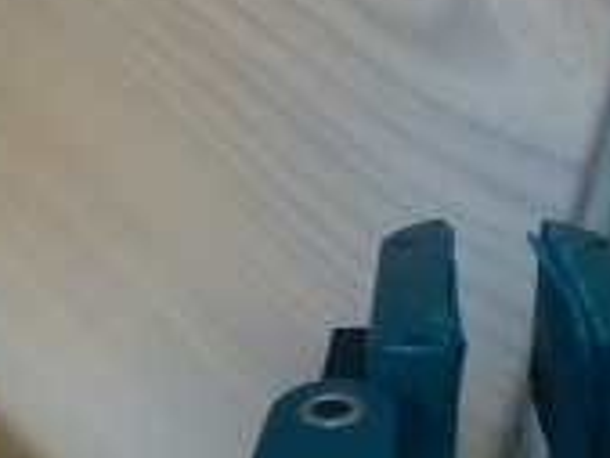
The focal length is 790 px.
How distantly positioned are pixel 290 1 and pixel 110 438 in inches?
3.71

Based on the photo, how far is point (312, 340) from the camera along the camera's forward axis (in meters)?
0.143

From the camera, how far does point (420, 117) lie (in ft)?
0.510

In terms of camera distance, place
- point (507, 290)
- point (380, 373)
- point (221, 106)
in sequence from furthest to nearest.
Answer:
1. point (221, 106)
2. point (507, 290)
3. point (380, 373)

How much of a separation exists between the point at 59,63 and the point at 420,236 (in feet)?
0.340

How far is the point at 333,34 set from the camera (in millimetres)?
165

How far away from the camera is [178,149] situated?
16.1cm

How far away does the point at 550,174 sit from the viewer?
0.483ft

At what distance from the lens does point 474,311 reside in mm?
140

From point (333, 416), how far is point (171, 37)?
11.8 cm

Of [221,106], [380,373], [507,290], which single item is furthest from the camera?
[221,106]

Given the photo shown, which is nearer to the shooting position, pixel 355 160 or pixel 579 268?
pixel 579 268

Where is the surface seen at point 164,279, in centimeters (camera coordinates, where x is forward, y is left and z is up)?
(15.1, 2.5, -1.0)

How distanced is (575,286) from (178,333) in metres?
0.083

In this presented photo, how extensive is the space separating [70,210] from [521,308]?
0.088m

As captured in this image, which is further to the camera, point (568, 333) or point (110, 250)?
point (110, 250)

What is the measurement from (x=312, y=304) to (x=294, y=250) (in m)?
0.011

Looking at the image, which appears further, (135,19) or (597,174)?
(135,19)

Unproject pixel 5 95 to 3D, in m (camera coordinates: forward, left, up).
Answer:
(0.171, 0.059, 0.027)

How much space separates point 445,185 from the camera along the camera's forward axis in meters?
0.150

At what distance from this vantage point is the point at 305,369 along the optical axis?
0.141m

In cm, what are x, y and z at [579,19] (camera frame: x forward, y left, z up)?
(15.8, -5.7, 4.4)

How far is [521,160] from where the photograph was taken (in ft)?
0.489
